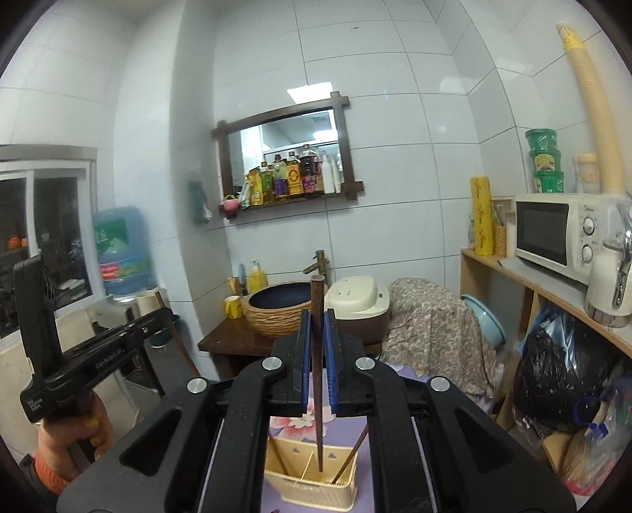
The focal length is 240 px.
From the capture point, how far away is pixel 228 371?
97.5 cm

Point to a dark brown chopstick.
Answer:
[318,375]

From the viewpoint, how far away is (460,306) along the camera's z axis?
759mm

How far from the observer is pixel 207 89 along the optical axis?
1123 mm

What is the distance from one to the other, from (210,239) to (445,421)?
128.2cm

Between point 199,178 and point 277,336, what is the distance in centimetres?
85.8

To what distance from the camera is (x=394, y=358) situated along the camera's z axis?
77.8 centimetres

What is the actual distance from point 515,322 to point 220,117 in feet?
6.332

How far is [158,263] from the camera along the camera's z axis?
97.5 cm

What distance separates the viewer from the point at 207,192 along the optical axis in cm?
116.8

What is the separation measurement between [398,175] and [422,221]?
0.859 ft

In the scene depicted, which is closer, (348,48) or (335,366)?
(335,366)

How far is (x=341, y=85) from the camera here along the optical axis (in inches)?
42.08

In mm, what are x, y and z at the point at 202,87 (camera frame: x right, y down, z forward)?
(-671, -989, 1064)

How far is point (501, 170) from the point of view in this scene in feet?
2.782

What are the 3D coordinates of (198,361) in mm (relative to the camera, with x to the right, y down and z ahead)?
(-606, 549, 1056)

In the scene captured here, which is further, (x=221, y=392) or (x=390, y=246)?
(x=390, y=246)

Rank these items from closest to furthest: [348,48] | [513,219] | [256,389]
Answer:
[256,389] → [513,219] → [348,48]

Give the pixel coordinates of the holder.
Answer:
(312,478)
